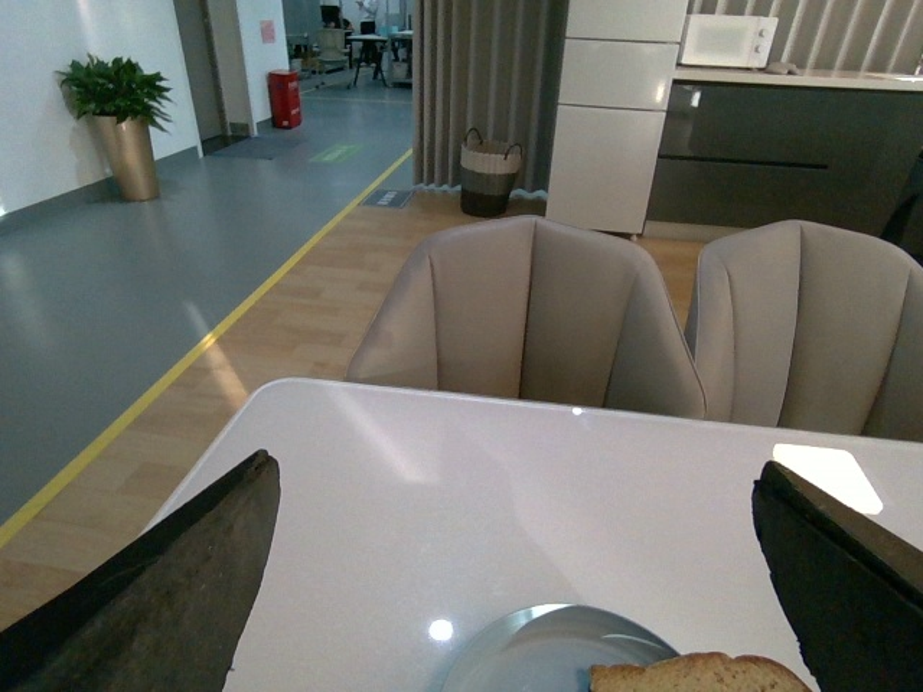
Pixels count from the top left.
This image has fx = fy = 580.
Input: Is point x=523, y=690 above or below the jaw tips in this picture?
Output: below
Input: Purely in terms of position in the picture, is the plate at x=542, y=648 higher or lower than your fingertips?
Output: lower
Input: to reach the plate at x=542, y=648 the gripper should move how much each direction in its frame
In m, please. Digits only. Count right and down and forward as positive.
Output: [+0.054, +0.345, +0.190]
